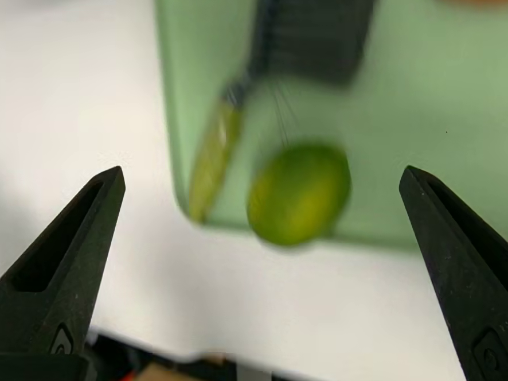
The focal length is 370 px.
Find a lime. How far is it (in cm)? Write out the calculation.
Location: (301, 188)
Edge pixels: (282, 245), (316, 144)
Apparent size = √((316 − 282)² + (245 − 144)²) = 107 px
Physical size ≈ 7.0 cm
Distance from the camera = focal length × physical size / apparent size = 370 × 7.0 / 107 = 24.2 cm
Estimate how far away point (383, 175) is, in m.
0.263
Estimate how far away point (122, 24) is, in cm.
35.0
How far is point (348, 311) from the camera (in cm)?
30.3
